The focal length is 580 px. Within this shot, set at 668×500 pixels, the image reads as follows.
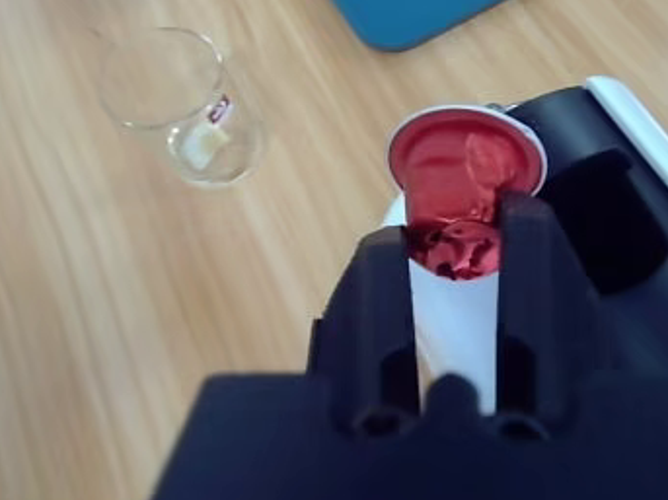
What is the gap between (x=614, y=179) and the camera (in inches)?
5.75

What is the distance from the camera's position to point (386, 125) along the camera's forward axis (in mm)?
416

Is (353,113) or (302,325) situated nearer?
(302,325)

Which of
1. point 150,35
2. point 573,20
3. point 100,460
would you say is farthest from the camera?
point 150,35

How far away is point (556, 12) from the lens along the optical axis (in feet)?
1.38

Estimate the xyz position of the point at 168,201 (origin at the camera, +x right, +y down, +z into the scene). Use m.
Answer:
(-0.112, -0.034, 0.429)

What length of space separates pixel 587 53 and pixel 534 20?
4.9cm

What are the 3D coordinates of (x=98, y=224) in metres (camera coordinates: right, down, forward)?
(-0.158, -0.018, 0.434)

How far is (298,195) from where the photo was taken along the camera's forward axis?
41.0 cm

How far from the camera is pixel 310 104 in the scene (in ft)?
1.43

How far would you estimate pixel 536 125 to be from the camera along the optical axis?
0.16 meters

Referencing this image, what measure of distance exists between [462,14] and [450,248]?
14.57 inches

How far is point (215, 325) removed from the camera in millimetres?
390

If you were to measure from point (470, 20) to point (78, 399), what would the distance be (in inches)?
14.71

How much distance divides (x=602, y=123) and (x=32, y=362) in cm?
38.0

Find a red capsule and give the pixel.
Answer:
(466, 168)

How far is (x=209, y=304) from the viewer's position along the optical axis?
396 millimetres

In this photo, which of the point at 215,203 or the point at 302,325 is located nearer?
the point at 302,325
